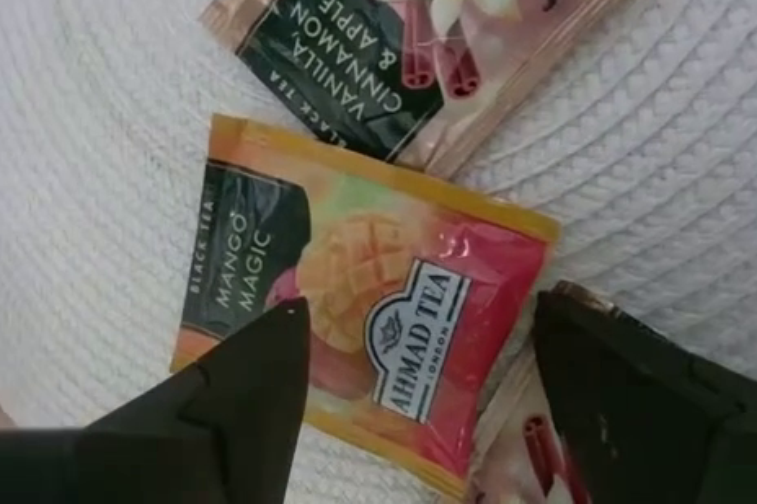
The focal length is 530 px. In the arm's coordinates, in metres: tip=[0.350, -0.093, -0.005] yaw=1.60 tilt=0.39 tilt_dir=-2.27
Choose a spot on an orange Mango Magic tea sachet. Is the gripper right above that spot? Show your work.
Orange Mango Magic tea sachet: pixel (382, 309)
Going straight down, the gripper lands at: (418, 307)
Offset right in the image ≈ -0.006 m
Offset up in the image ≈ 0.000 m
Image right, in the arm's axes = (cos(yaw), sin(yaw)) = (cos(1.60), sin(1.60)) = (-0.029, 1.000)
Image up, in the arm's axes = (-sin(yaw), cos(yaw)) = (-1.000, -0.029)
Move = offset right · image right + offset up · image up = -0.006 · (-0.029, 1.000) + 0.000 · (-1.000, -0.029) = (0.000, -0.006) m
New position = tip + move = (0.350, -0.093) + (0.000, -0.006) = (0.350, -0.099) m
Distance to move = √(0.000² + (-0.006)²) = 0.006 m
Lined up (within 0.02 m)? 0.006 < 0.02, so yes
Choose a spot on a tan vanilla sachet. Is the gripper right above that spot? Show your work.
Tan vanilla sachet: pixel (398, 30)
Going straight down, the gripper lands at: (418, 307)
Offset right in the image ≈ -0.003 m
Offset up in the image ≈ 0.055 m
Image right, in the arm's axes = (cos(yaw), sin(yaw)) = (cos(1.60), sin(1.60)) = (-0.029, 1.000)
Image up, in the arm's axes = (-sin(yaw), cos(yaw)) = (-1.000, -0.029)
Move = offset right · image right + offset up · image up = -0.003 · (-0.029, 1.000) + 0.055 · (-1.000, -0.029) = (-0.055, -0.005) m
New position = tip + move = (0.350, -0.093) + (-0.055, -0.005) = (0.295, -0.098) m
Distance to move = √((-0.055)² + (-0.005)²) = 0.055 m
Lined up (within 0.02 m)? 0.055 ≥ 0.02, so no
